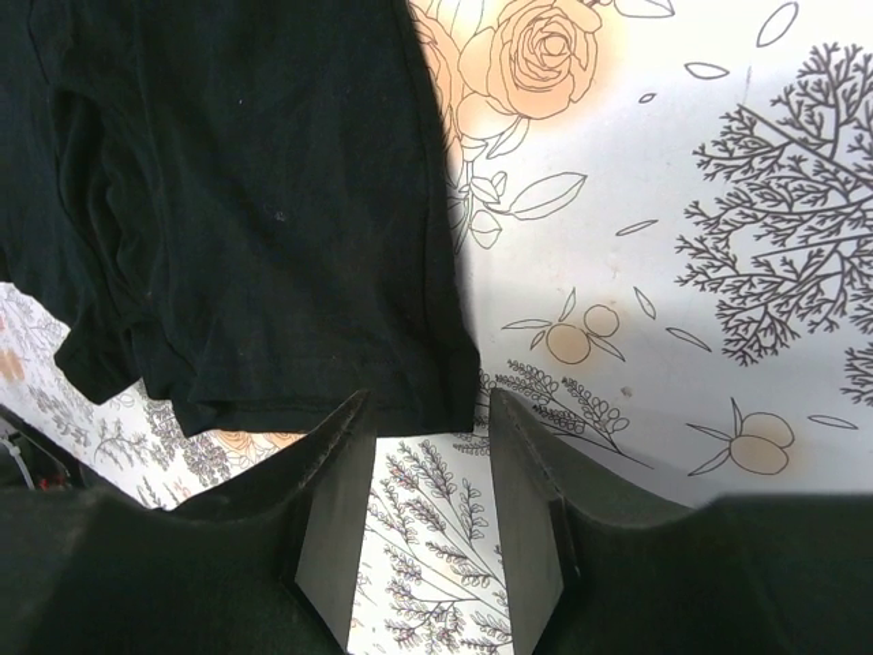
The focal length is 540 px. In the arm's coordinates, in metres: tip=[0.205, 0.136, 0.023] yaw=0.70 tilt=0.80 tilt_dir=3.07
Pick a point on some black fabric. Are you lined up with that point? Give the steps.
Black fabric: at (232, 157)
Spot straight below the gripper: (452, 389)
Offset right in the picture ≈ -0.089 m
Offset up in the picture ≈ 0.063 m
Picture right, in the arm's axes = (cos(yaw), sin(yaw)) = (cos(0.70), sin(0.70)) = (0.765, 0.644)
Picture up, in the arm's axes = (-sin(yaw), cos(yaw)) = (-0.644, 0.765)
Move = offset right × picture right + offset up × picture up = -0.089 × (0.765, 0.644) + 0.063 × (-0.644, 0.765) = (-0.109, -0.009) m
Target = tip + move = (0.205, 0.136) + (-0.109, -0.009) = (0.096, 0.127) m
Length of the move = √((-0.109)² + (-0.009)²) = 0.109 m
Lined up (within 0.02 m)? 0.109 ≥ 0.02, so no
